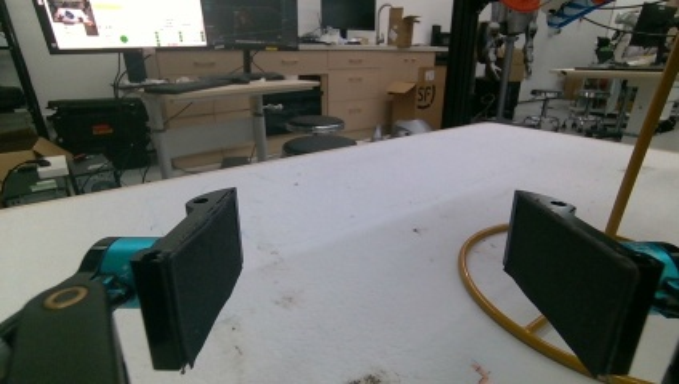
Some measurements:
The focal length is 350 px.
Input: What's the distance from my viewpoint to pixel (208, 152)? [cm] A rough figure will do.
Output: 246cm.
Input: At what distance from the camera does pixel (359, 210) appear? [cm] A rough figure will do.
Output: 31cm.
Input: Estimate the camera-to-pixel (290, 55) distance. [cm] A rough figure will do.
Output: 258cm.
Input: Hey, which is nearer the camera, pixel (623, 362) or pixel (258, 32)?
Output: Pixel (623, 362).
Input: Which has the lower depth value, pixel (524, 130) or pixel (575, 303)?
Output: Pixel (575, 303).
